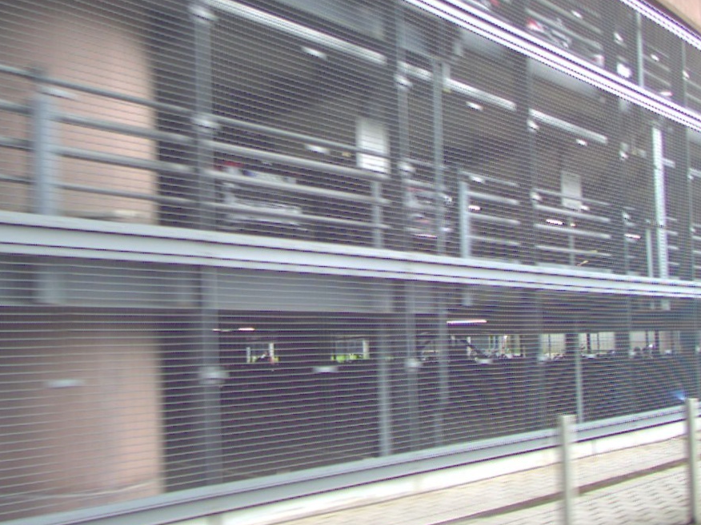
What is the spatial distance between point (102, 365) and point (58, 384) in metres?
0.38

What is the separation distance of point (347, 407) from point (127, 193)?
2.53 meters

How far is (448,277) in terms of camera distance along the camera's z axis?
817 cm

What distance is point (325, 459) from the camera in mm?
11949

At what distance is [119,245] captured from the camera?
510 cm

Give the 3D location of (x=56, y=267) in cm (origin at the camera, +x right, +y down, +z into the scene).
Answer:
(-201, 2, 519)

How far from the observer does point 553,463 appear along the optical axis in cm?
921

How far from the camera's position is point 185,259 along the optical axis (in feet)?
18.3

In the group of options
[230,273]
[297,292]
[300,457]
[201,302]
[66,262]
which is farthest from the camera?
[300,457]

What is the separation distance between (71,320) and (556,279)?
6015mm

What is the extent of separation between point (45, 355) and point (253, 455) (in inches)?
279

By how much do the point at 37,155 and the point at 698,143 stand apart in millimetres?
13465

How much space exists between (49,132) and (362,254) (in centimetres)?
309

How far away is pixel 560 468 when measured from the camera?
898cm

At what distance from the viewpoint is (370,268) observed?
718 cm

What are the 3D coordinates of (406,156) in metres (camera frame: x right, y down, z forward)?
(0.52, -1.01, 8.28)

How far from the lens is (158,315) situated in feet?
22.0

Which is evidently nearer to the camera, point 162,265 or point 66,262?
point 66,262

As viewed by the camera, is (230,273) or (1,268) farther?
(230,273)

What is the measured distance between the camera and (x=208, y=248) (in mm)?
5726

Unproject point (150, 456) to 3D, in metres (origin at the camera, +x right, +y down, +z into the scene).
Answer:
(-3.12, 2.93, 12.01)

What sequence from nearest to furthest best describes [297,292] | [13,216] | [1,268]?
1. [13,216]
2. [1,268]
3. [297,292]

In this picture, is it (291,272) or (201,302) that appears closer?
(201,302)
